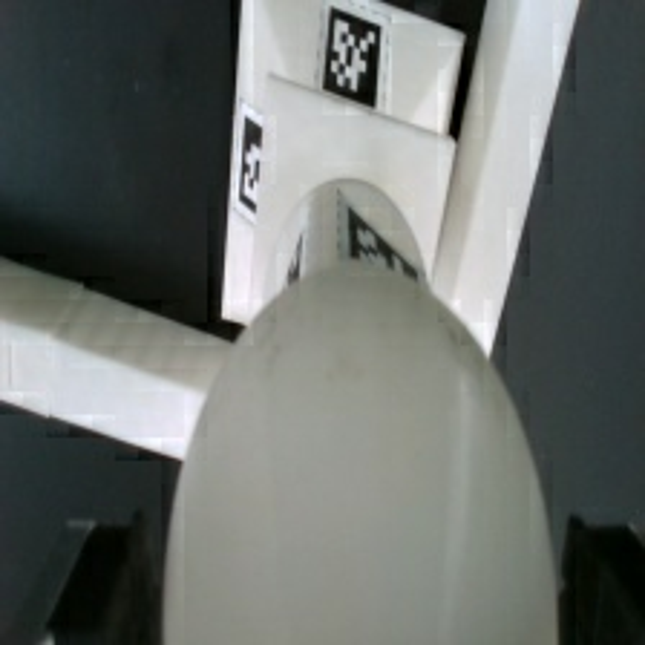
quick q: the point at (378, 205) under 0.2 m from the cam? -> Yes.
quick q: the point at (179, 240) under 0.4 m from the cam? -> Yes.
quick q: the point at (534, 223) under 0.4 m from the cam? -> Yes.
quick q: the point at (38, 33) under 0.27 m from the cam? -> Yes.
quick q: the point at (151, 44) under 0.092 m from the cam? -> No.
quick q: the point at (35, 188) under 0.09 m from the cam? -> No.
